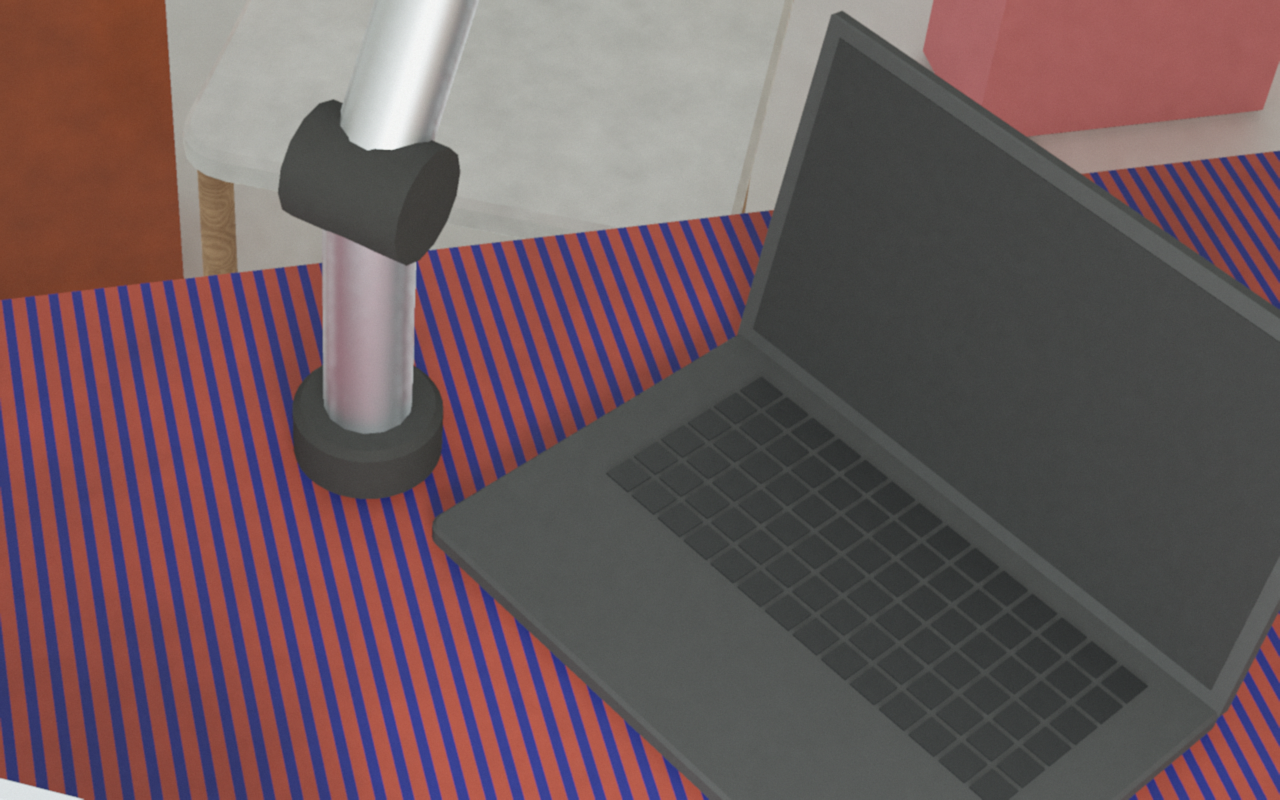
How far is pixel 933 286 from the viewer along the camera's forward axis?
1195mm

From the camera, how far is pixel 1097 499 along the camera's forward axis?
1.16 m

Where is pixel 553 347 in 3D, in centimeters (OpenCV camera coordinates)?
(-4.6, -2.8, 130.6)

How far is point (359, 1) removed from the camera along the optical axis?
2022mm

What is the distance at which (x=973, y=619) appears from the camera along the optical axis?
46.53 inches

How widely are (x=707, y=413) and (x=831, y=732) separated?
0.21 meters

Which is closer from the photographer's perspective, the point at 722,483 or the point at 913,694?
the point at 913,694

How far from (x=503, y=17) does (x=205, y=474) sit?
0.88 m

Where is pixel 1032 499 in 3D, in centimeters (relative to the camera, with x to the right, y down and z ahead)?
(19.2, 4.9, 119.4)

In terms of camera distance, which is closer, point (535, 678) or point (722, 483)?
point (535, 678)

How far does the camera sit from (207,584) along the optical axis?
1172 mm

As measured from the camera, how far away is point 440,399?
4.025ft

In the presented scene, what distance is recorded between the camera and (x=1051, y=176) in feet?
3.68

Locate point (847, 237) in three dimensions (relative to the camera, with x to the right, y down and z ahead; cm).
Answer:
(10.4, -8.2, 122.6)

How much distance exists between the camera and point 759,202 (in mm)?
2592

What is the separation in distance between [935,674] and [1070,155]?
1.62 metres

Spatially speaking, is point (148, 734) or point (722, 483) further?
point (722, 483)

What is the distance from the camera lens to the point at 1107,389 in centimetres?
113.8

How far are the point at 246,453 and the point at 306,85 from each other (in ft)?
2.50

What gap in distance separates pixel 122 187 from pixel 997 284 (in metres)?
1.31

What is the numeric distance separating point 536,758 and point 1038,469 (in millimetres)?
283
